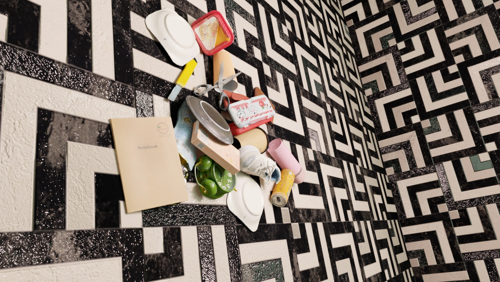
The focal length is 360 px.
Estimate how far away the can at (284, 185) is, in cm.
127.1
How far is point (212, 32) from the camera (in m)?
1.10
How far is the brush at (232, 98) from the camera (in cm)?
117.6
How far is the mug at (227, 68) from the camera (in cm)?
116.0
